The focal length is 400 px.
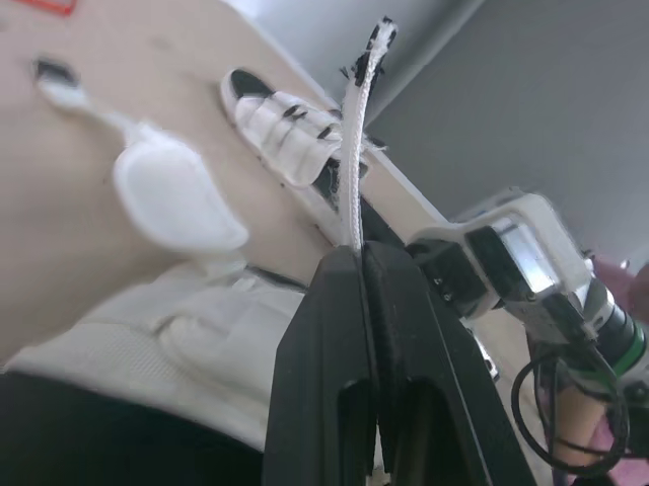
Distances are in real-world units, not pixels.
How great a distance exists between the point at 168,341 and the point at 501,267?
0.490ft

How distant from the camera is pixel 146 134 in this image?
20.2 centimetres

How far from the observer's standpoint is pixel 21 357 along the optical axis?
11.0 cm

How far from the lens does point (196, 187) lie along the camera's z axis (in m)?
0.202

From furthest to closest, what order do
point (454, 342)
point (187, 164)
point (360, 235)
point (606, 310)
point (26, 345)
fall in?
1. point (606, 310)
2. point (187, 164)
3. point (26, 345)
4. point (360, 235)
5. point (454, 342)

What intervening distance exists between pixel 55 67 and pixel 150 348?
21.7 cm

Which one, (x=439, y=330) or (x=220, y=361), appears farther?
(x=220, y=361)

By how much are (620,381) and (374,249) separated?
0.323 meters

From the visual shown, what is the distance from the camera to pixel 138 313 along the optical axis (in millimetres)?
128

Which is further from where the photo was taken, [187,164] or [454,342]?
[187,164]

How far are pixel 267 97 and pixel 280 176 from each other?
0.270 feet

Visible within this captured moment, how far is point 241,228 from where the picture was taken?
0.204m

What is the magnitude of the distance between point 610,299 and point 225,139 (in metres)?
0.338

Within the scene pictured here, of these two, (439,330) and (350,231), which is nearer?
(439,330)

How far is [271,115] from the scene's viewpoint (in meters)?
0.371

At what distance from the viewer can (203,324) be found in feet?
0.416

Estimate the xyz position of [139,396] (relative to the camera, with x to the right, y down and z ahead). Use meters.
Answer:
(-0.051, 0.043, 0.109)

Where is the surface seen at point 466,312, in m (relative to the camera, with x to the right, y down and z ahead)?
(0.078, 0.038, 0.219)

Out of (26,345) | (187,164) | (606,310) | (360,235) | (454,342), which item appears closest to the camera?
(454,342)

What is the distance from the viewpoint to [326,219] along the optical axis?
0.358 m

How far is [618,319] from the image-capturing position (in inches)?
11.66

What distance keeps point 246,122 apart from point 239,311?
0.279 m

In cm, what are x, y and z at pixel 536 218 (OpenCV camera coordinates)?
(9.5, -1.1, 17.8)
